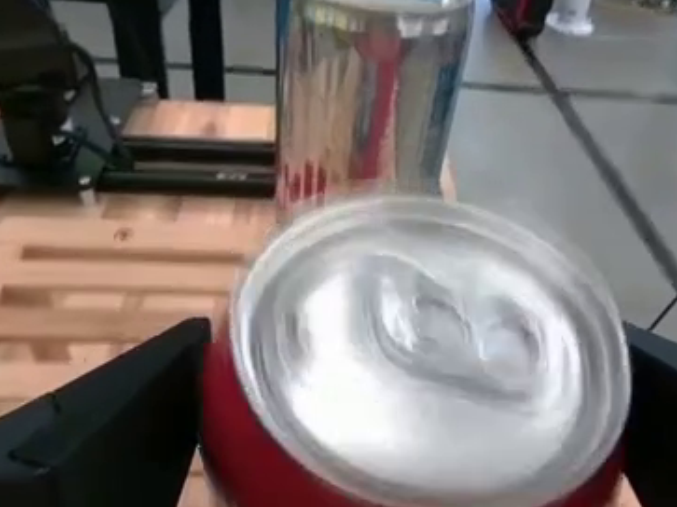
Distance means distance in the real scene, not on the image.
distance from pixel x=28, y=284 to pixel x=672, y=110 is roughly 3.0m
distance from pixel x=541, y=125 to pixel x=482, y=82 is roughly 0.4m
distance from pixel x=470, y=159 to pixel x=228, y=164 is roughly 1.8m
In this photo, of pixel x=470, y=159 and pixel x=633, y=17, the more distant one is pixel x=633, y=17.
